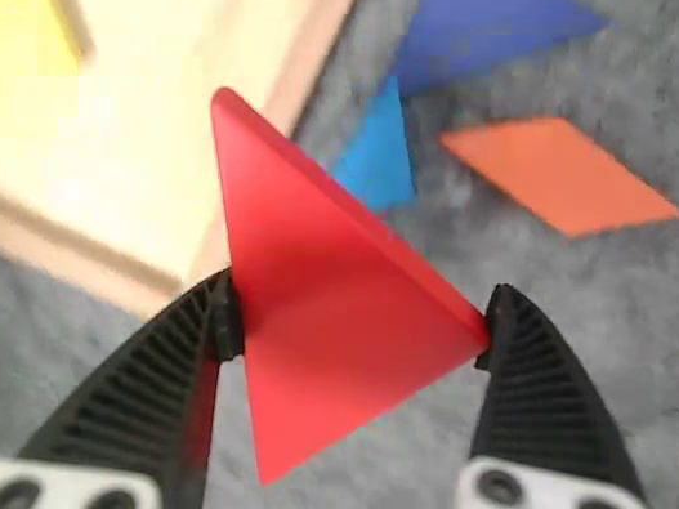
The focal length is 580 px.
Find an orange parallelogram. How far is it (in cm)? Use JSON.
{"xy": [562, 175], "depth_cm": 16.7}
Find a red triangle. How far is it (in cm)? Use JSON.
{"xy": [331, 342], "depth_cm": 11.6}
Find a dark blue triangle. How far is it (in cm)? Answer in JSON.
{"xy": [486, 13], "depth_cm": 15.9}
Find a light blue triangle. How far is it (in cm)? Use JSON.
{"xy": [382, 155], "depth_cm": 16.5}
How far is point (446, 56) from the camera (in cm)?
16.2
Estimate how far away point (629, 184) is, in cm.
16.7
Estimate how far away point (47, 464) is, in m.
0.076
